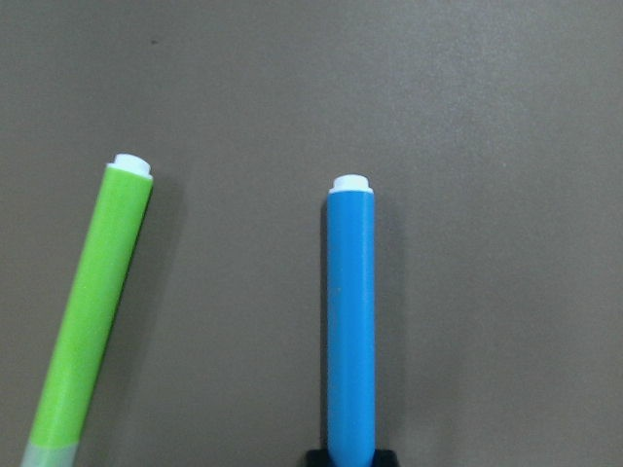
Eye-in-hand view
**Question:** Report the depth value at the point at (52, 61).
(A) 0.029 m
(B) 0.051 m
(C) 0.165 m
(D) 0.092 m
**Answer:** C

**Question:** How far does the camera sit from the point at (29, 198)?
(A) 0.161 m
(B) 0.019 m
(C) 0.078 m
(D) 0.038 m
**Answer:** A

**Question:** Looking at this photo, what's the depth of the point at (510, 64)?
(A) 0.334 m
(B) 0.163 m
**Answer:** B

